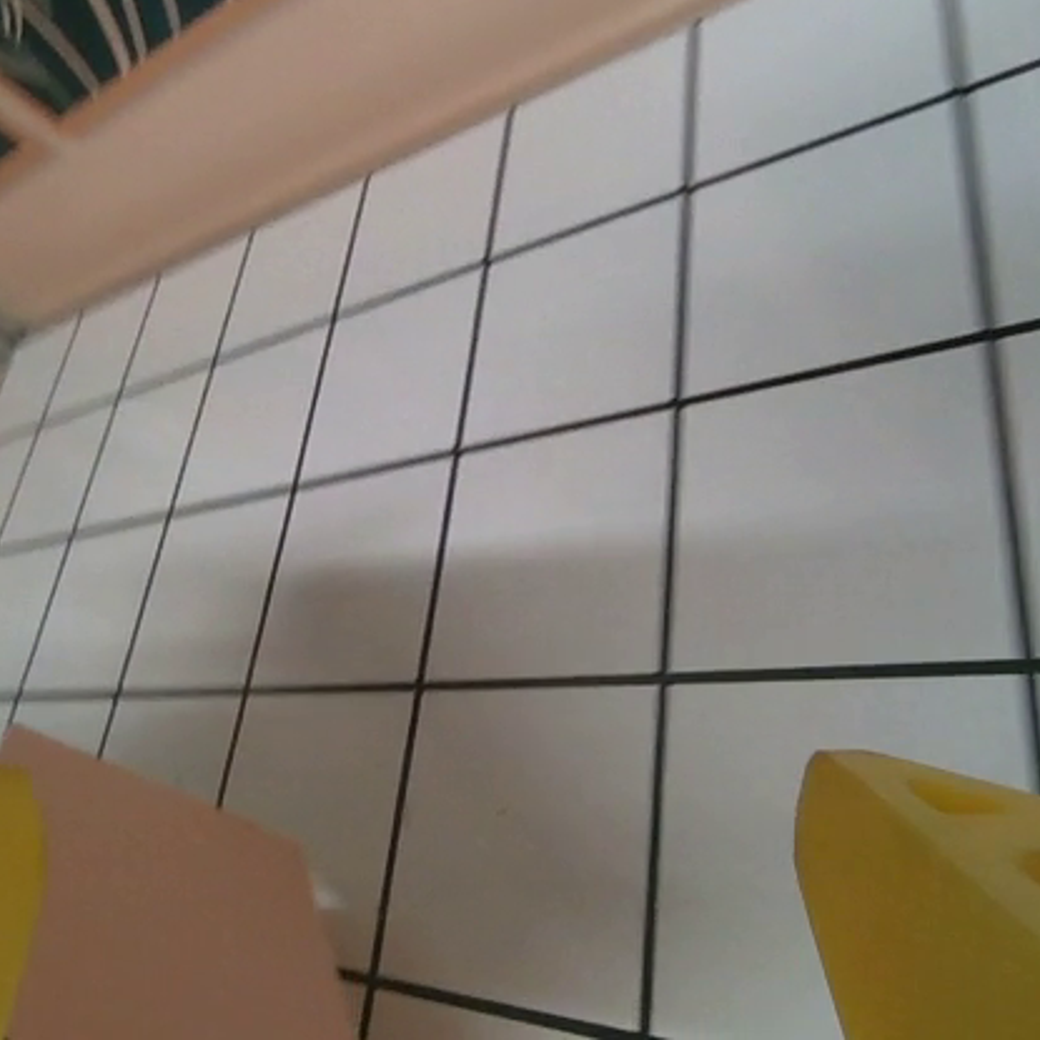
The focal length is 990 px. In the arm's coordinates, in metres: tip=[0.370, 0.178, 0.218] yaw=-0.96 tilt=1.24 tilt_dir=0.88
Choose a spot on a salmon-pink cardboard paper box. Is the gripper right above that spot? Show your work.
Salmon-pink cardboard paper box: pixel (179, 925)
Going straight down, the gripper lands: below the image
Gap right in the image ≈ -0.166 m
Gap up in the image ≈ 0.036 m
Image right, in the arm's axes = (cos(yaw), sin(yaw)) = (cos(-0.96), sin(-0.96)) = (0.574, -0.819)
Image up, in the arm's axes = (-sin(yaw), cos(yaw)) = (0.819, 0.574)
Move = gap right * image right + gap up * image up = -0.166 * (0.574, -0.819) + 0.036 * (0.819, 0.574) = (-0.066, 0.157) m
Goal = tip + move = (0.370, 0.178) + (-0.066, 0.157) = (0.304, 0.335) m
Distance to move = sqrt((-0.066)^2 + 0.157^2) = 0.170 m
Lined up (within 0.02 m)? 0.170 >= 0.02, so no
